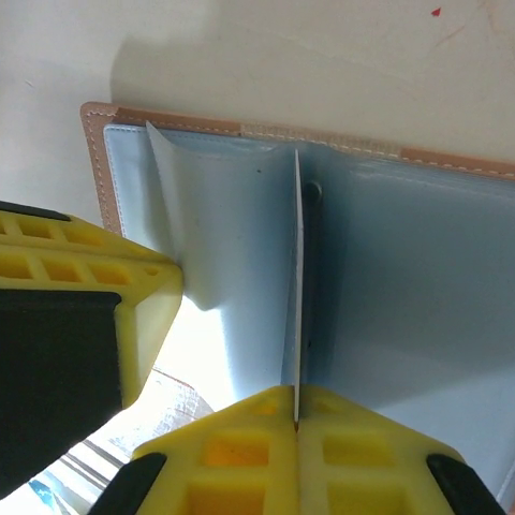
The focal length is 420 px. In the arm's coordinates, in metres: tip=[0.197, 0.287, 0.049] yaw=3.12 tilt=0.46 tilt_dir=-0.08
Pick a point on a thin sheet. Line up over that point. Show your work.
Thin sheet: at (299, 259)
Spot straight below the gripper: (346, 333)
Error right in the picture ≈ -0.010 m
Error up in the picture ≈ 0.027 m
Picture right, in the arm's axes = (cos(yaw), sin(yaw)) = (cos(3.12), sin(3.12)) = (-1.000, 0.022)
Picture up, in the arm's axes = (-sin(yaw), cos(yaw)) = (-0.022, -1.000)
Move = error right × picture right + error up × picture up = -0.010 × (-1.000, 0.022) + 0.027 × (-0.022, -1.000) = (0.009, -0.027) m
New position = tip + move = (0.197, 0.287) + (0.009, -0.027) = (0.206, 0.260) m
Distance to move = √(0.009² + (-0.027)²) = 0.028 m
Lined up already (within 0.02 m)? 0.028 ≥ 0.02, so no
